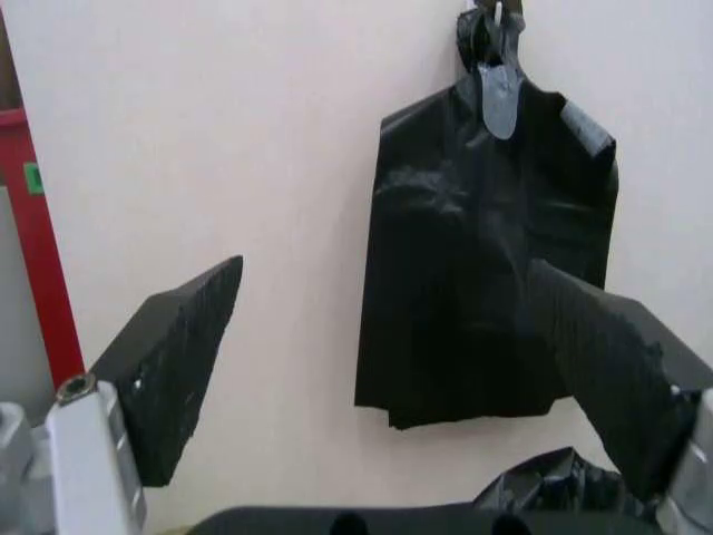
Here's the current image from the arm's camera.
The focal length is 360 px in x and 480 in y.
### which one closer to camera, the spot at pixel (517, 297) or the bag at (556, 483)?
The bag at (556, 483)

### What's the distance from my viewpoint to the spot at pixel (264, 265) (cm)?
52.1 cm

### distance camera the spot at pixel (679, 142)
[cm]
51.9 cm

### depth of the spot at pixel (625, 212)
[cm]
53.6 cm

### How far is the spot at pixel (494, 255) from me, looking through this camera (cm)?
47.6 cm

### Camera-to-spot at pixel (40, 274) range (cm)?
64.8 cm

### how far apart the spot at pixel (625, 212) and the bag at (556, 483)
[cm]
35.5 cm

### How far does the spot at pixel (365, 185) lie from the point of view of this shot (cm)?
50.6 cm

